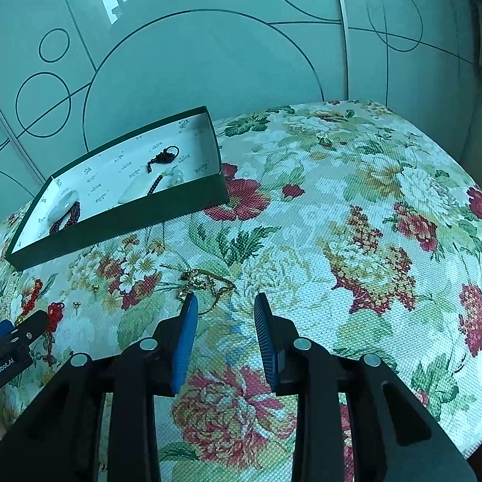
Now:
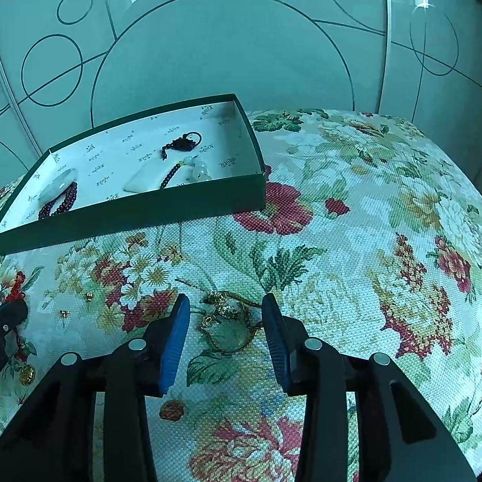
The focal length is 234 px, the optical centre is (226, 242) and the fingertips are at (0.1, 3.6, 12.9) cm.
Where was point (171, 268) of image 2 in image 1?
[156, 257]
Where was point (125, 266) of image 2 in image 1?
[122, 261]
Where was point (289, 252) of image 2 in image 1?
[248, 233]
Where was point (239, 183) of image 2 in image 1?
[204, 183]
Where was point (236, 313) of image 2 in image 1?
[204, 284]
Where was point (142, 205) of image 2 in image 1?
[132, 211]
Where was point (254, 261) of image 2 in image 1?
[220, 243]
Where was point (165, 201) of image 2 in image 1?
[148, 206]
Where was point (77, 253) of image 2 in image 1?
[85, 258]
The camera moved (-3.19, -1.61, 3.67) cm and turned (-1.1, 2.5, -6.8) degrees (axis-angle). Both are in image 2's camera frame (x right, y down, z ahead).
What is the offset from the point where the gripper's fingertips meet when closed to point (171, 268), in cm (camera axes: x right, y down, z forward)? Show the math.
Match in image 1: (156, 257)
Lens distortion: small
With the camera's turn undone = (156, 257) rotated by (1.1, -2.5, 6.8) degrees = (144, 244)
Parallax in x = 144 - 171 = -27 px
Pixels from centre = 144 - 226 = -82 px
Depth = (focal length * move right - pixels from centre * move ahead) / parallax = (234 * (-3.19) - (-82) * 3.67) / (-27) = (-746.46 - (-300.94)) / (-27) = -445.52 / (-27) = 16.5 cm
Right of the camera = (x - centre x) * depth / focal length = (171 - 226) * 16.5 / 234 = -3.9 cm
Down from the camera = (y - centre y) * depth / focal length = (268 - 242) * 16.5 / 234 = 1.8 cm
From the fingertips = (right, down, depth) - fingertips = (-3.9, 1.8, 16.5) - (0.1, 3.6, 12.9) = (-4.0, -1.8, 3.6) cm
Between the fingers? no
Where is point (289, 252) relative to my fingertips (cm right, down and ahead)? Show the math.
Match in image 1: (248, 233)
Lens distortion: small
With the camera's turn undone = (248, 233) rotated by (1.1, -2.5, 6.8) degrees = (239, 231)
Parallax in x = 239 - 289 = -50 px
Pixels from centre = 239 - 226 = 13 px
Depth = (focal length * move right - pixels from centre * move ahead) / parallax = (234 * (-3.19) - 13 * 3.67) / (-50) = (-746.46 - 47.71) / (-50) = -794.17 / (-50) = 15.9 cm
Right of the camera = (x - centre x) * depth / focal length = (289 - 226) * 15.9 / 234 = 4.3 cm
Down from the camera = (y - centre y) * depth / focal length = (252 - 242) * 15.9 / 234 = 0.7 cm
From the fingertips = (right, down, depth) - fingertips = (4.3, 0.7, 15.9) - (0.1, 3.6, 12.9) = (4.2, -2.9, 3.0) cm
Between the fingers? no
